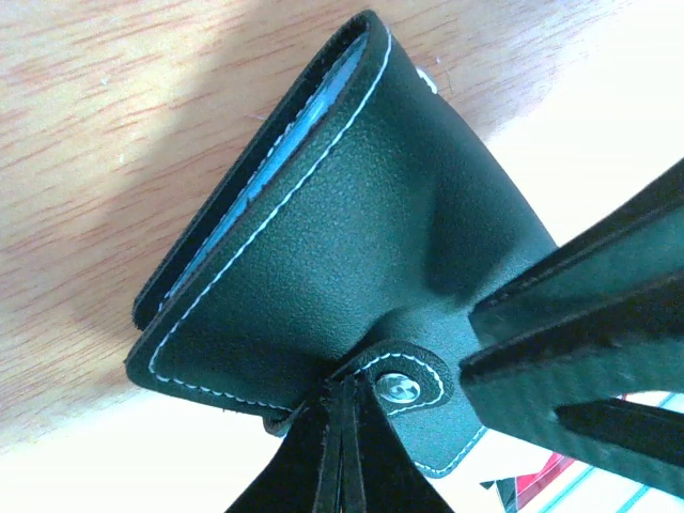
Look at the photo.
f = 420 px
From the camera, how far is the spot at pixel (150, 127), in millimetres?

72

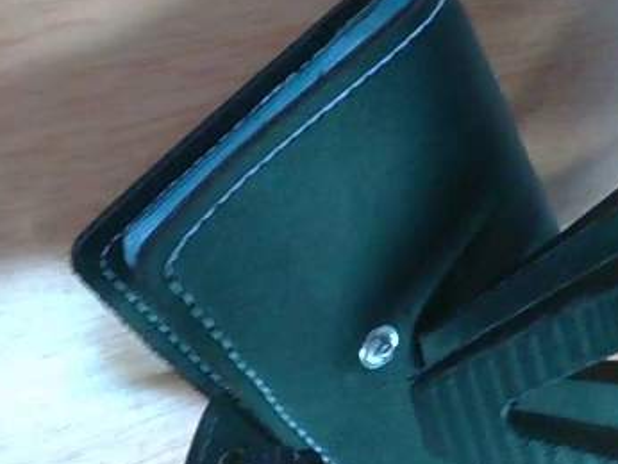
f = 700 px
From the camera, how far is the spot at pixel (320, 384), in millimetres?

126

